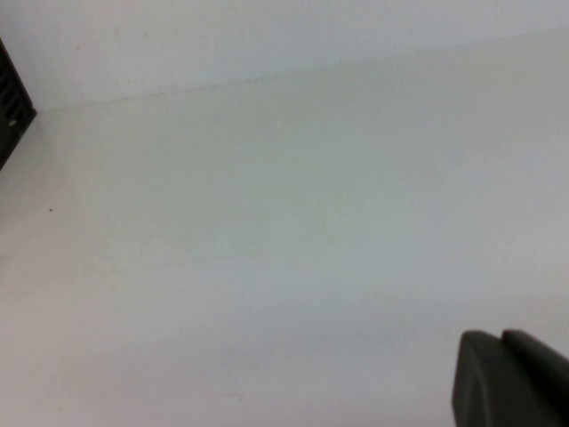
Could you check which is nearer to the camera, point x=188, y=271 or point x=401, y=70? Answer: Point x=188, y=271.
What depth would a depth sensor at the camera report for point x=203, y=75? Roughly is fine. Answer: 22 inches.
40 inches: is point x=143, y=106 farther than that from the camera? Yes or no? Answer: No.
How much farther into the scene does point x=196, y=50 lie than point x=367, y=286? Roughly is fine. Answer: 8 inches.
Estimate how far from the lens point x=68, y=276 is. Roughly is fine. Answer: 15 inches.
